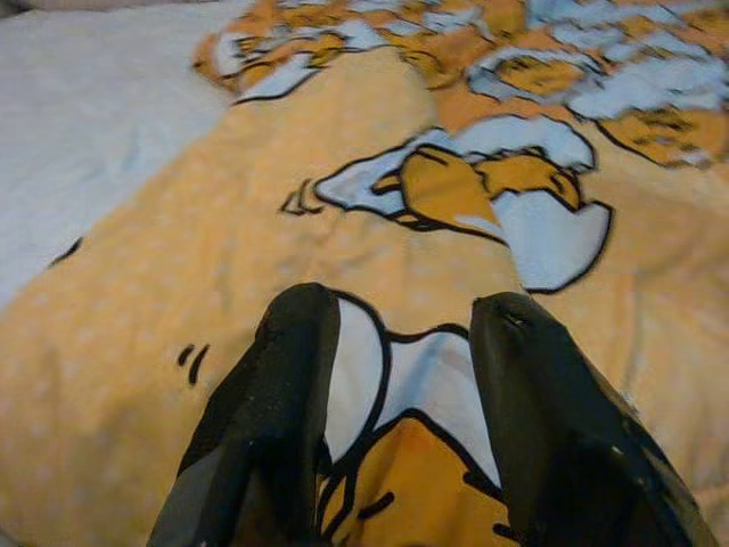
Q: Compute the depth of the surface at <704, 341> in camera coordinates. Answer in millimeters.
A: Roughly 282 mm.
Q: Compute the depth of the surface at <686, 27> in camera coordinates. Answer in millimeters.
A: Roughly 683 mm.
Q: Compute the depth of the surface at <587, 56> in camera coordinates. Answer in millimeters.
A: Roughly 634 mm.
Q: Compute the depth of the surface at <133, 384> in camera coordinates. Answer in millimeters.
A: Roughly 290 mm.
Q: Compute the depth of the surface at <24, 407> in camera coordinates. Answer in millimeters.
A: Roughly 303 mm.
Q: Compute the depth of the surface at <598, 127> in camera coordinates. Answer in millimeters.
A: Roughly 471 mm.
